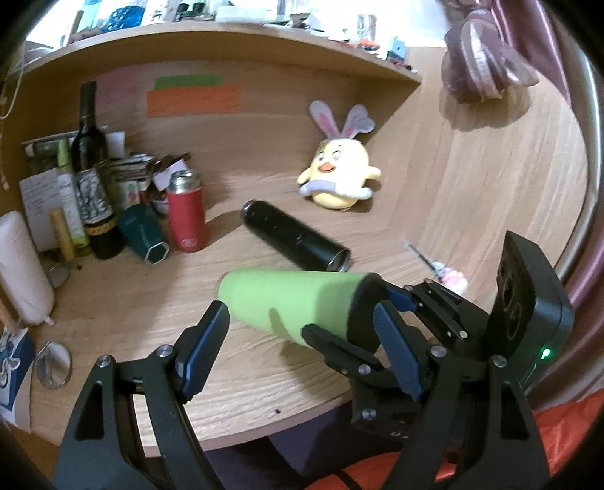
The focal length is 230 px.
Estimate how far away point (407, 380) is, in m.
0.069
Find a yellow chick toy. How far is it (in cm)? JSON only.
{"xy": [338, 177], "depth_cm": 50.0}
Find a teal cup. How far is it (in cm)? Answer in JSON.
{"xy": [145, 238], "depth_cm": 29.1}
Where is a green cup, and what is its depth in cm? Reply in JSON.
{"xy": [291, 307], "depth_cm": 17.1}
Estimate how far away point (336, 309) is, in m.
0.143
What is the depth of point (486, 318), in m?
0.141
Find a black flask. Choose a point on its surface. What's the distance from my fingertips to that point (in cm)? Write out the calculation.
Where the fingertips would meet: pixel (301, 303), depth ≈ 13.1 cm
Black flask: pixel (295, 238), depth ≈ 34.8 cm
Forward = object depth - fingertip depth = 34.8 - 13.1 = 21.7 cm
Right of the fingertips ≈ -1.0 cm
Down from the fingertips ≈ -4.3 cm
Total distance = sqrt(forward^2 + right^2 + down^2) = sqrt(21.7^2 + (-1.0)^2 + (-4.3)^2) = 22.1 cm
